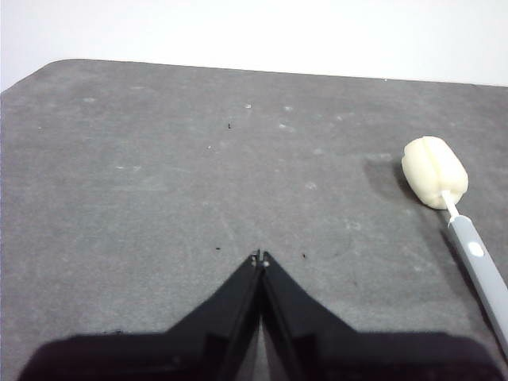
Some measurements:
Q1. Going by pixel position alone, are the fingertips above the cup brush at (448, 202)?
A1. No.

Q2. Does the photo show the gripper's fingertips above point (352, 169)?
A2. No.

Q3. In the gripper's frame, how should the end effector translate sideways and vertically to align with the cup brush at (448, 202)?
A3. To center the cup brush at (448, 202) on the tool axis, the gripper moves 17.8 centimeters to the right and 5.9 centimeters down.

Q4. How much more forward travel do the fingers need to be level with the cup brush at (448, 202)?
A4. Roughly 20.3 centimeters ahead of the tips.

